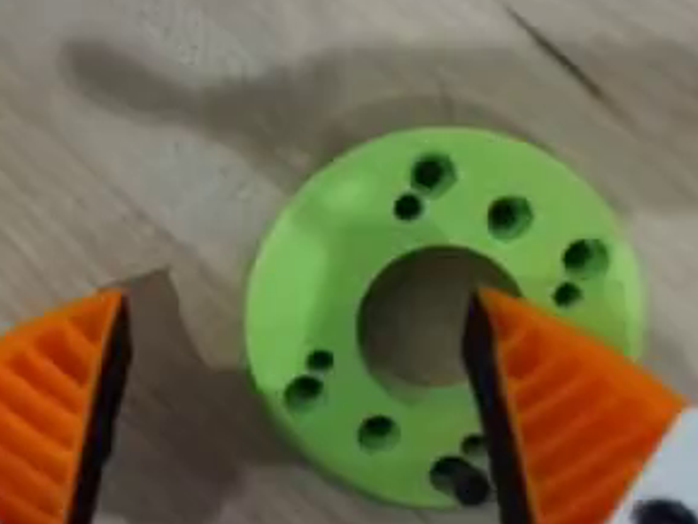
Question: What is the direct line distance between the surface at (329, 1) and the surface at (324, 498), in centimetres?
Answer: Best guess: 12.6 centimetres.

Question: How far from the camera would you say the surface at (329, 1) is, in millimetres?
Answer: Somewhere near 214 millimetres.

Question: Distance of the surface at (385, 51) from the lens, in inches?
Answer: I'd say 8.5 inches.

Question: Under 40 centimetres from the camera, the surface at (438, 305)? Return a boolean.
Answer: True

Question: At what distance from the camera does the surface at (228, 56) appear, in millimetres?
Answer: I'd say 216 millimetres.

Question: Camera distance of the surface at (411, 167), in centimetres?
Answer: Close to 20.0 centimetres.

